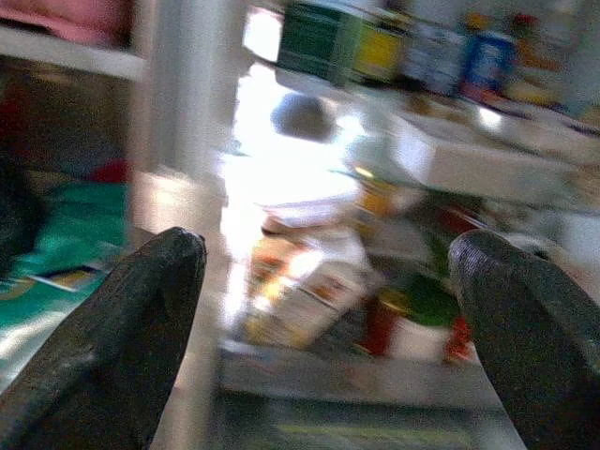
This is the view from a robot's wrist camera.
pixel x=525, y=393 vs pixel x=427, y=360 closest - pixel x=525, y=393
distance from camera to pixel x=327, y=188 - 18 inches
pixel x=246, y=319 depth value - 20 inches
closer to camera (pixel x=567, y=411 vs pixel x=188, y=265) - pixel x=567, y=411
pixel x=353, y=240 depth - 18 inches
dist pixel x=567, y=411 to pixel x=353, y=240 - 16 inches
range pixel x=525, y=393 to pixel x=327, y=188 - 15 inches
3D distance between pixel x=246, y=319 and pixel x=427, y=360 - 10 inches
